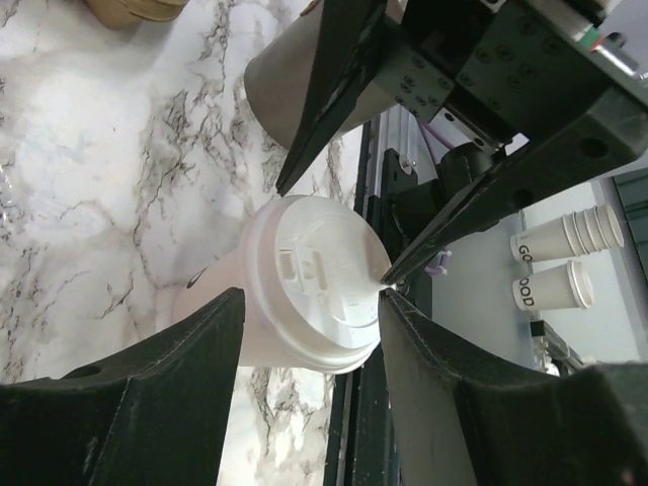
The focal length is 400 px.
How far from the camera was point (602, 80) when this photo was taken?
117 mm

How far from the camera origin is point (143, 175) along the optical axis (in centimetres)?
26.4

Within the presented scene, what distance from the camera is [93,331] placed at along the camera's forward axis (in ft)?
0.71

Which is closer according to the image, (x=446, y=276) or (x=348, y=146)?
(x=348, y=146)

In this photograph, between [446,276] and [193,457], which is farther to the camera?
[446,276]

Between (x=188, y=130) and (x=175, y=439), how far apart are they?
0.876 feet

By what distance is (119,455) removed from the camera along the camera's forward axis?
6.2 centimetres

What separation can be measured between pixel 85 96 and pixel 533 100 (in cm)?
25.5

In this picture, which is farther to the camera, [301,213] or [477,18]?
[301,213]

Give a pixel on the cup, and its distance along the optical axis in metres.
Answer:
[305,278], 0.176 metres

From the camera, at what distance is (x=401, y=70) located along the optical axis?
185 millimetres

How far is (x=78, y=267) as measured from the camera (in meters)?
0.22

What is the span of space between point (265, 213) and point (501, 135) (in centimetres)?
12.1

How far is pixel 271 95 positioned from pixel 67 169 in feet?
0.59

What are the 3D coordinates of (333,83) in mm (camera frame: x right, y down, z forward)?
(3, -68, 163)

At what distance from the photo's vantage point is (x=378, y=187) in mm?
490

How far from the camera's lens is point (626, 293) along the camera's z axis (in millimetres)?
2003

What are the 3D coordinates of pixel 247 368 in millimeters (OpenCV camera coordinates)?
(-57, 86, 283)
